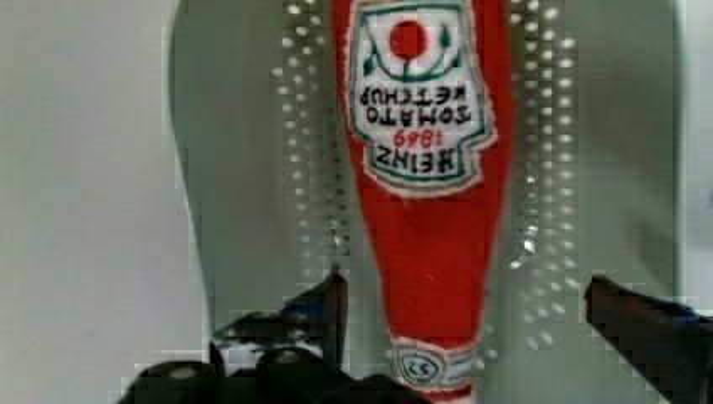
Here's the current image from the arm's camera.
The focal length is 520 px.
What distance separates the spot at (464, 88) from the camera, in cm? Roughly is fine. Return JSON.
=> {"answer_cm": 16}
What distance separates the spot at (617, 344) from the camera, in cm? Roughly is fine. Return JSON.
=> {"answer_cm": 15}
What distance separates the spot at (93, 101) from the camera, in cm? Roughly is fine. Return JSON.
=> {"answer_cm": 21}
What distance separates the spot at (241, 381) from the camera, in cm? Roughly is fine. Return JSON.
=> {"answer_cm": 10}
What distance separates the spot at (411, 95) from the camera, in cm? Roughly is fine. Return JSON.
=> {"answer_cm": 16}
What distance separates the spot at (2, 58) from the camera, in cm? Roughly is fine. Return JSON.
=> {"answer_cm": 21}
